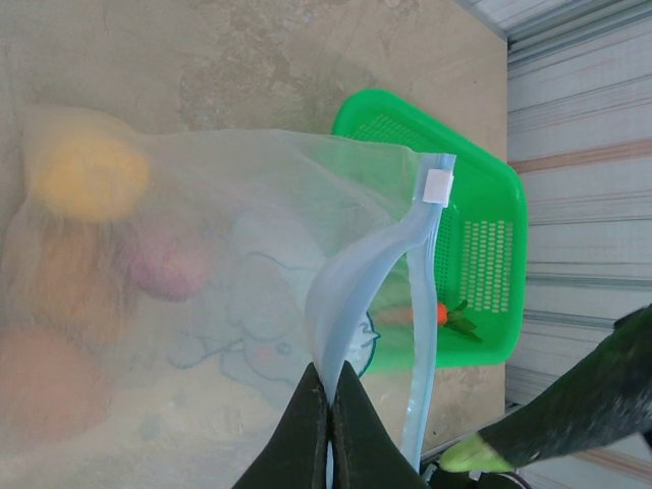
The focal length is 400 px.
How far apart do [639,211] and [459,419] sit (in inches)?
17.83

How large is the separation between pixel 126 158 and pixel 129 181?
2.0 centimetres

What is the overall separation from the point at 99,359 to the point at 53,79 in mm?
212

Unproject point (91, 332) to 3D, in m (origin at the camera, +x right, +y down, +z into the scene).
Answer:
(-0.176, 0.069, 0.300)

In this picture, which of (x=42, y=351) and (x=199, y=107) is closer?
(x=42, y=351)

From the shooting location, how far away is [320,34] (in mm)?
457

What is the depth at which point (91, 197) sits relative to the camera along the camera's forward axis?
0.300 metres

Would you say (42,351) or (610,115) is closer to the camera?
(42,351)

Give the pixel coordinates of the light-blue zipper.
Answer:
(426,307)

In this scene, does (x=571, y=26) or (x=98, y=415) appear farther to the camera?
(x=571, y=26)

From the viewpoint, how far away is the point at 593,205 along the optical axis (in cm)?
70.0

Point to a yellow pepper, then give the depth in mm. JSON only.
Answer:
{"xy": [87, 177], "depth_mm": 300}

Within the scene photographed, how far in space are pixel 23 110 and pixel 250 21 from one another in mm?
224

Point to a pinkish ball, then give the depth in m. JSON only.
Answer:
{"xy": [168, 263], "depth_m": 0.330}

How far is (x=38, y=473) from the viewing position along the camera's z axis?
28.1 cm

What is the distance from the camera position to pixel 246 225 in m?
0.362

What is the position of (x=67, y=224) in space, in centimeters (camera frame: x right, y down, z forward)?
(-18.8, -1.3, 29.1)

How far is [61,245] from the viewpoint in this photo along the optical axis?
289mm

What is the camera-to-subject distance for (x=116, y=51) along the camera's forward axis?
31.9 cm

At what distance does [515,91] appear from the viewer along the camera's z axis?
81.2cm
